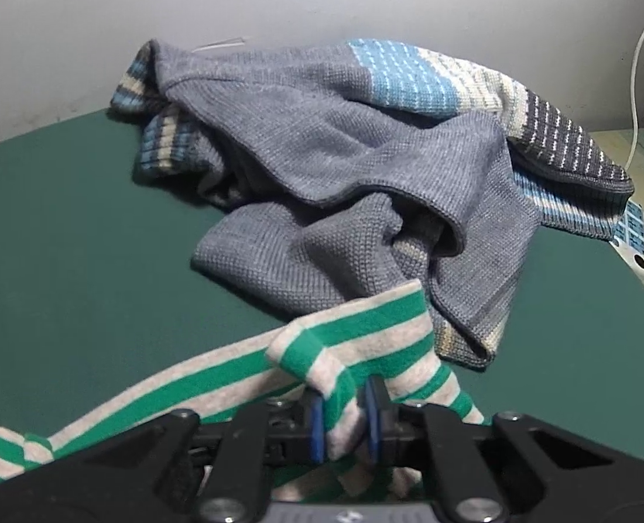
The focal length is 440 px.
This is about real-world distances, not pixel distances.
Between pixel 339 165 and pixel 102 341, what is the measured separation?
15.4 cm

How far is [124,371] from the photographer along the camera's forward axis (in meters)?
0.179

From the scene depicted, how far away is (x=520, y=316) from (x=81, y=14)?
0.352m

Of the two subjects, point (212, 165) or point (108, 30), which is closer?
point (212, 165)

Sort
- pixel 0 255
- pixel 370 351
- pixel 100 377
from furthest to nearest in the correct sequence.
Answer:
1. pixel 0 255
2. pixel 100 377
3. pixel 370 351

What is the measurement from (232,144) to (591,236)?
0.269 meters

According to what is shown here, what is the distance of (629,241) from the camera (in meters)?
0.463

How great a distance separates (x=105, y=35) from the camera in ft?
0.848

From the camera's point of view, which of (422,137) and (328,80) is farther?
(328,80)

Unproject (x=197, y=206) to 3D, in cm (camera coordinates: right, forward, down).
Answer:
(-7.3, 24.7, -3.2)

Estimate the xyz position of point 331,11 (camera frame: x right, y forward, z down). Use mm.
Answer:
(4, 338, -218)

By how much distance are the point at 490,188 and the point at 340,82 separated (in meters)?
0.122

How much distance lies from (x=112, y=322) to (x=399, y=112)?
8.80 inches

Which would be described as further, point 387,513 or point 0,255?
point 0,255

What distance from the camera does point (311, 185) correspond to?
0.225 metres

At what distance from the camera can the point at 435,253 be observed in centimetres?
21.6

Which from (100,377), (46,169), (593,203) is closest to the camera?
(100,377)

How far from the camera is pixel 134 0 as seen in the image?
25.1cm

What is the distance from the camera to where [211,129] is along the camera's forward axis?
8.86 inches

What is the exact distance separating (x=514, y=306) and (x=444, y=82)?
0.164 m

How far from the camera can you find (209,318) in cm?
20.4

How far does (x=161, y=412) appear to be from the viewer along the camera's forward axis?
15.8 centimetres

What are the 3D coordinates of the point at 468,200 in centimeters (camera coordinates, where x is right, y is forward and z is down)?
(7.2, 20.7, -3.1)
